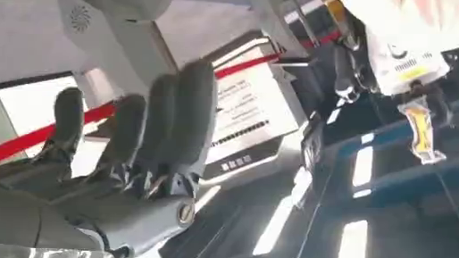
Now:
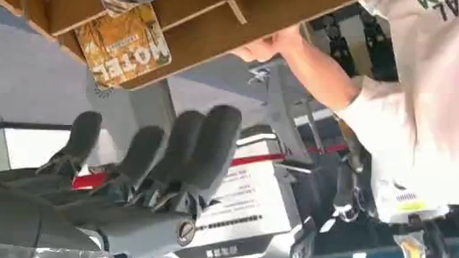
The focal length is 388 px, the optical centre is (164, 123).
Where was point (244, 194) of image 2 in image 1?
[247, 103]
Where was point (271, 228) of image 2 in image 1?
[279, 130]
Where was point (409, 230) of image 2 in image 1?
[412, 97]
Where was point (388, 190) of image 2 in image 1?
[387, 63]
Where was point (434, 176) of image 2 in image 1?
[429, 28]
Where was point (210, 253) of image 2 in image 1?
[226, 166]
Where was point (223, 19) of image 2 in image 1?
out of view
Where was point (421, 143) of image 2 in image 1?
out of view
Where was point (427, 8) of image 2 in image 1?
out of view
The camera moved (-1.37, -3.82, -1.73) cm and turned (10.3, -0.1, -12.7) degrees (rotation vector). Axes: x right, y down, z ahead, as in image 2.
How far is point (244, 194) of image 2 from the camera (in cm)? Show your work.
Match in image 1: (247, 103)
Lens distortion: small
With the camera's turn undone = (247, 103) rotated by (-10.3, 0.1, 12.7) degrees = (243, 192)
Parallax in y = 192 - 194 = -2 px, too small to triangulate
Depth ≈ 555.5 cm
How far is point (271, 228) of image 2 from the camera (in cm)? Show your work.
Match in image 1: (279, 130)
Lens distortion: small
With the camera's turn undone = (279, 130) rotated by (-10.3, 0.1, 12.7) degrees = (270, 226)
Parallax in y = 226 - 228 = -2 px, too small to triangulate
Depth ≈ 542.3 cm
